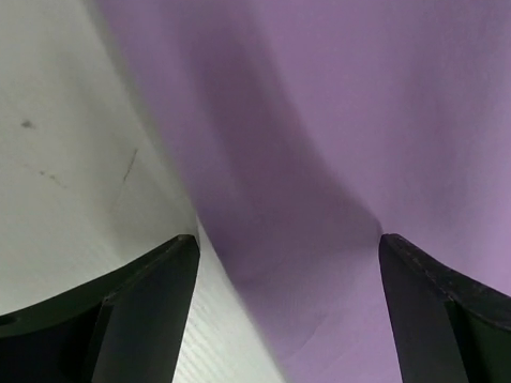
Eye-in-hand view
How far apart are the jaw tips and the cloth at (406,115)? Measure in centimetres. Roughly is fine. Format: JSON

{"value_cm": 6}

